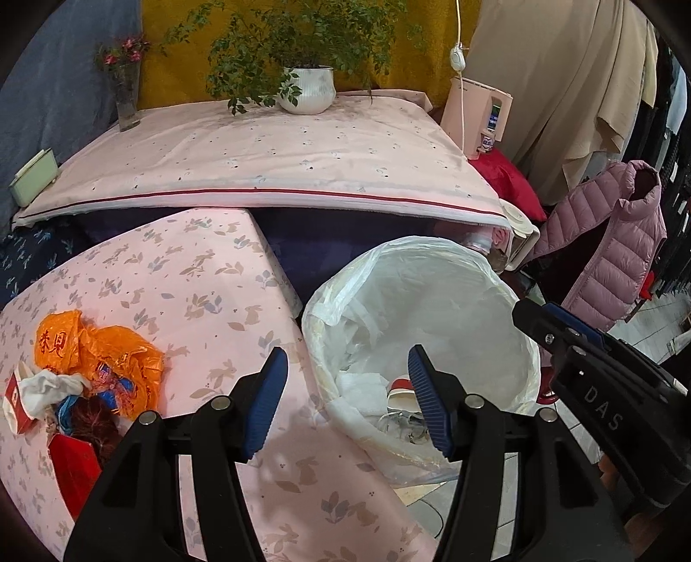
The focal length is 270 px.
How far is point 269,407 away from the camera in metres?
0.090

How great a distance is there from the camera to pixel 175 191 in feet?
1.136

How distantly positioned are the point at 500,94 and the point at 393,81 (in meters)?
0.387

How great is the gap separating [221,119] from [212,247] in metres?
0.515

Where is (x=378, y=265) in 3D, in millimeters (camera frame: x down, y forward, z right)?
(-18, 311, 38)

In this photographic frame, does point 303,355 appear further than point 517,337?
No

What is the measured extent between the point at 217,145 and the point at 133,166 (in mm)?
211

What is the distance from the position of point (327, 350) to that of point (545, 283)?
0.796m

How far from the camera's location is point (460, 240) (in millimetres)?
455

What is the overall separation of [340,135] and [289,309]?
0.419 meters

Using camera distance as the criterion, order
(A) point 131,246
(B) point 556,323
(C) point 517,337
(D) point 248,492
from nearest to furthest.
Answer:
(B) point 556,323
(D) point 248,492
(C) point 517,337
(A) point 131,246

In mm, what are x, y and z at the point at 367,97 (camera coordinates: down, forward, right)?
(-647, 775, 75)

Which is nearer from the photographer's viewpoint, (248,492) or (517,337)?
(248,492)

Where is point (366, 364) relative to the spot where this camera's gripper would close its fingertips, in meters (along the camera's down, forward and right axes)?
(0.103, 0.293, 0.033)

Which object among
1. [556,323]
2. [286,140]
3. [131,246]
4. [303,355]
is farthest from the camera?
[286,140]

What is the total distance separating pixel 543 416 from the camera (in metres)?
0.060

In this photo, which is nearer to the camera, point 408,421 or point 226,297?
point 226,297

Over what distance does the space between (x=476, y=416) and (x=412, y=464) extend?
0.145 metres

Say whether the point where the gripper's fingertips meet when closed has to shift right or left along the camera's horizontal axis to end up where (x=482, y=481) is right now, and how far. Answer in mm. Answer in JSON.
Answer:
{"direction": "right", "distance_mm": 33}

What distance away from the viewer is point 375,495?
6.18 inches

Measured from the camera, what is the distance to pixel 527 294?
1.055 metres

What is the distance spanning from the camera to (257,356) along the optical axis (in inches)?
8.94

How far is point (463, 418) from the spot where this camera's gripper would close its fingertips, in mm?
71

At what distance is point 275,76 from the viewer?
0.526 metres

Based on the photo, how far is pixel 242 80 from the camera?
0.461 metres

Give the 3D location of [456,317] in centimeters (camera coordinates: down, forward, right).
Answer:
(5.3, 36.5, 16.1)

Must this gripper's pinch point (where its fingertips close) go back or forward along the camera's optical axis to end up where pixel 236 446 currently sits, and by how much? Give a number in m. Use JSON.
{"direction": "back", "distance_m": 0.069}
